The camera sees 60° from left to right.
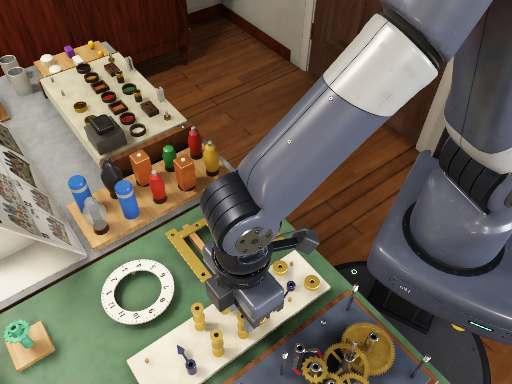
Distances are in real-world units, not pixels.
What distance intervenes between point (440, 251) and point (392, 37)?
43.0 cm

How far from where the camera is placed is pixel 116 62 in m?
1.08

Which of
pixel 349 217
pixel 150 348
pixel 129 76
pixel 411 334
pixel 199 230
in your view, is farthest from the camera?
pixel 349 217

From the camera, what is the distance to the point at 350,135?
387 millimetres

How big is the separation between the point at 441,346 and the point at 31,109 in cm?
123.3

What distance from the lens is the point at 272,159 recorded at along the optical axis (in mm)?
404

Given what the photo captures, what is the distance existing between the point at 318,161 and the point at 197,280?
42.6cm

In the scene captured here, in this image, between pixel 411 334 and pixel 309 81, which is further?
pixel 309 81

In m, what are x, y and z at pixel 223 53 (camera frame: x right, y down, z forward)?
(-0.196, -0.834, 2.680)

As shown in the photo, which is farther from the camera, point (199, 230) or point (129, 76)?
point (129, 76)

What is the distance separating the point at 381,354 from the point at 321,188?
1.36 metres

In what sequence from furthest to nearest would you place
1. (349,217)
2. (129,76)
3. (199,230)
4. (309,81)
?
(309,81) → (349,217) → (129,76) → (199,230)

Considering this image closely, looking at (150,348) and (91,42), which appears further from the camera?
(91,42)

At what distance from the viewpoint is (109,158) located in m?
0.87

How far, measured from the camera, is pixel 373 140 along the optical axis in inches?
85.81

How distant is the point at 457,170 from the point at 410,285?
207mm

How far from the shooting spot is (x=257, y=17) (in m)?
2.69

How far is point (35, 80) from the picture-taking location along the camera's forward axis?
1125mm

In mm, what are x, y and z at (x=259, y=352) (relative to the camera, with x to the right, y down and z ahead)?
(5, 243, 672)

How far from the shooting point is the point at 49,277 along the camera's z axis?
75.3 centimetres

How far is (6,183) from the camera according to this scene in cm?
75.5

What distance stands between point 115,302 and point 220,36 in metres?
2.40

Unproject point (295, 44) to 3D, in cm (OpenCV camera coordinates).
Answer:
(22.4, -83.5, 251.9)
